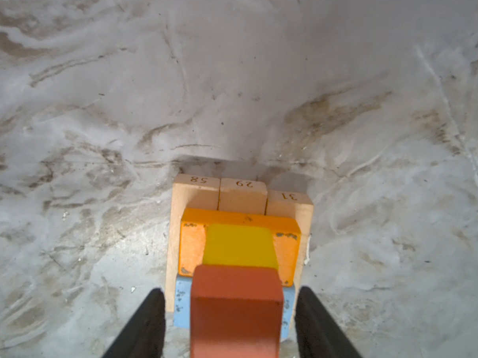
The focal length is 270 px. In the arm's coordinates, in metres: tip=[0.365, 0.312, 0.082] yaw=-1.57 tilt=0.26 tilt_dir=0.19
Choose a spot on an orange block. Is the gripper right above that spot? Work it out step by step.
Orange block: pixel (238, 298)
Spot straight below the gripper: (228, 304)
Error right in the image ≈ 0.004 m
Error up in the image ≈ 0.011 m
Image right, in the arm's axes = (cos(yaw), sin(yaw)) = (cos(-1.57), sin(-1.57)) = (0.001, -1.000)
Image up, in the arm's axes = (-sin(yaw), cos(yaw)) = (1.000, 0.001)
Move = error right × image right + error up × image up = 0.004 × (0.001, -1.000) + 0.011 × (1.000, 0.001) = (0.011, -0.004) m
New position = tip + move = (0.365, 0.312) + (0.011, -0.004) = (0.376, 0.308) m
Length of the move = √(0.011² + (-0.004)²) = 0.012 m
Lined up (within 0.02 m)? 0.012 < 0.02, so yes
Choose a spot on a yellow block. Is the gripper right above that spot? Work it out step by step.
Yellow block: pixel (238, 245)
Spot straight below the gripper: (228, 304)
Error right in the image ≈ 0.003 m
Error up in the image ≈ 0.011 m
Image right, in the arm's axes = (cos(yaw), sin(yaw)) = (cos(-1.57), sin(-1.57)) = (0.001, -1.000)
Image up, in the arm's axes = (-sin(yaw), cos(yaw)) = (1.000, 0.001)
Move = error right × image right + error up × image up = 0.003 × (0.001, -1.000) + 0.011 × (1.000, 0.001) = (0.011, -0.003) m
New position = tip + move = (0.365, 0.312) + (0.011, -0.003) = (0.376, 0.309) m
Length of the move = √(0.011² + (-0.003)²) = 0.011 m
Lined up (within 0.02 m)? 0.011 < 0.02, so yes
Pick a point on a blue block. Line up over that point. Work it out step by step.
Blue block: pixel (182, 288)
Spot straight below the gripper: (228, 304)
Error right in the image ≈ -0.024 m
Error up in the image ≈ -0.020 m (measured parallel to the ground, though from here the point appears above the landing spot)
Image right, in the arm's axes = (cos(yaw), sin(yaw)) = (cos(-1.57), sin(-1.57)) = (0.001, -1.000)
Image up, in the arm's axes = (-sin(yaw), cos(yaw)) = (1.000, 0.001)
Move = error right × image right + error up × image up = -0.024 × (0.001, -1.000) + (-0.020) × (1.000, 0.001) = (-0.020, 0.024) m
New position = tip + move = (0.365, 0.312) + (-0.020, 0.024) = (0.345, 0.336) m
Length of the move = √((-0.020)² + 0.024²) = 0.031 m
Lined up to begin with (within 0.02 m)? 0.031 ≥ 0.02, so no
